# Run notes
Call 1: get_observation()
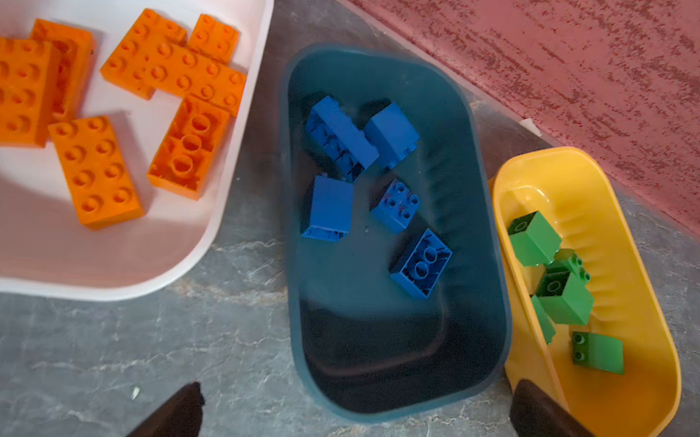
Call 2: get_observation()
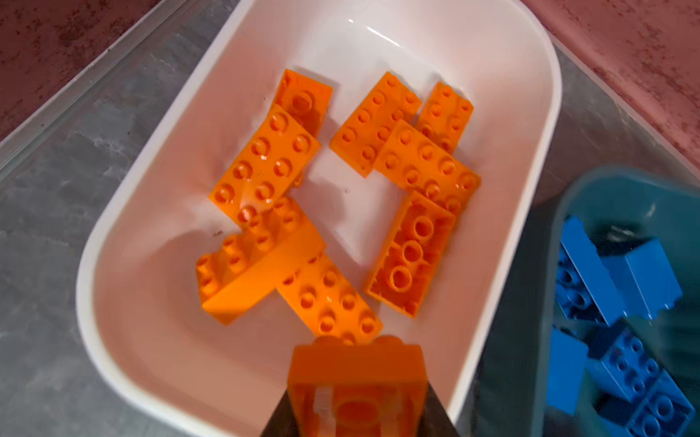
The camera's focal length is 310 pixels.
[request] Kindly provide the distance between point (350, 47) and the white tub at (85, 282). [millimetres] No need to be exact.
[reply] 196 mm
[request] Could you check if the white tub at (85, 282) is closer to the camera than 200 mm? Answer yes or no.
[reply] yes
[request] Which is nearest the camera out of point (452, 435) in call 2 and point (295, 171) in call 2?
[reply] point (452, 435) in call 2
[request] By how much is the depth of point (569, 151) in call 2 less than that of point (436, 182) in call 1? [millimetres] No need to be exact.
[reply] 59 mm
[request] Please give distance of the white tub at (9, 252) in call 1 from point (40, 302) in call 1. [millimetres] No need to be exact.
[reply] 32 mm
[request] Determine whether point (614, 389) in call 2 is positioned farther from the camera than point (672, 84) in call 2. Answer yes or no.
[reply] no
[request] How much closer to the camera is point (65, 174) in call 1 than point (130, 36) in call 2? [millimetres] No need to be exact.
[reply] 55 mm
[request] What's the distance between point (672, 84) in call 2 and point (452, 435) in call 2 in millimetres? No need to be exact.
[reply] 340 mm
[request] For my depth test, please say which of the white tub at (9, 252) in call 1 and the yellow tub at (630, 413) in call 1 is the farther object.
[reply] the yellow tub
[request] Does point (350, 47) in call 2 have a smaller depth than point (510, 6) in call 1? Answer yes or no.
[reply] yes
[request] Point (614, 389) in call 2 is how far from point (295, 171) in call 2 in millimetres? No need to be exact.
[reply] 244 mm
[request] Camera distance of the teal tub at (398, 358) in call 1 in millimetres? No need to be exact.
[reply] 260 mm
